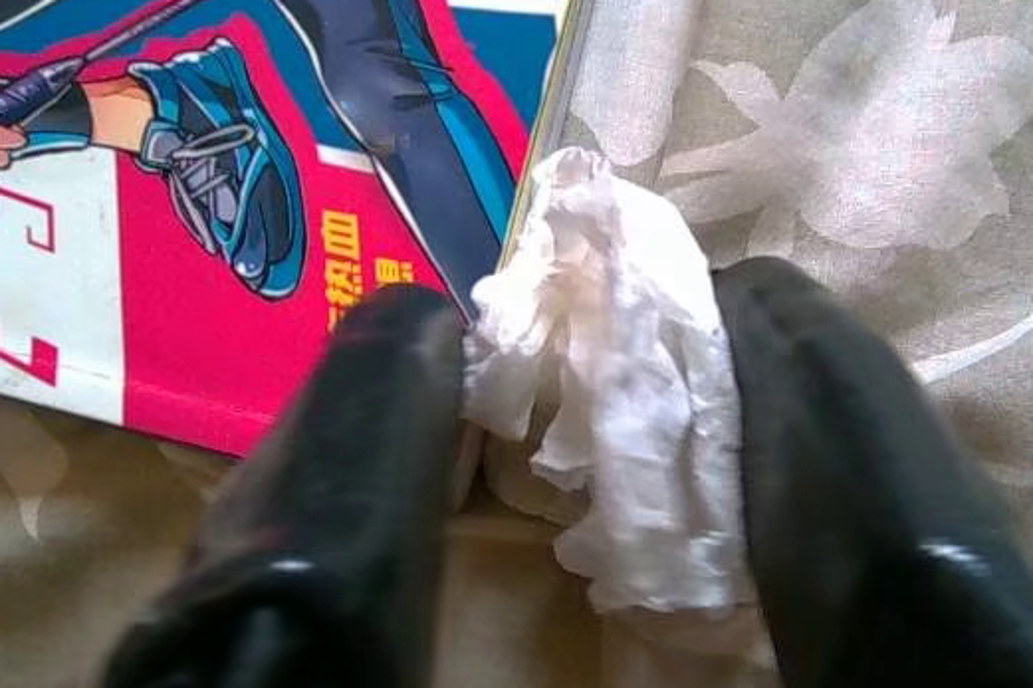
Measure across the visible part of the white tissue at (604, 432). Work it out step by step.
Real size ≈ 5.5 cm
Edge pixels: (584, 152), (617, 607)
Size in pixels = √((617 - 584)² + (607 - 152)²) = 456 px
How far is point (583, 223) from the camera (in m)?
0.092
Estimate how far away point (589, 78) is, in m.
0.098
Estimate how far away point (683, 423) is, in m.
0.082
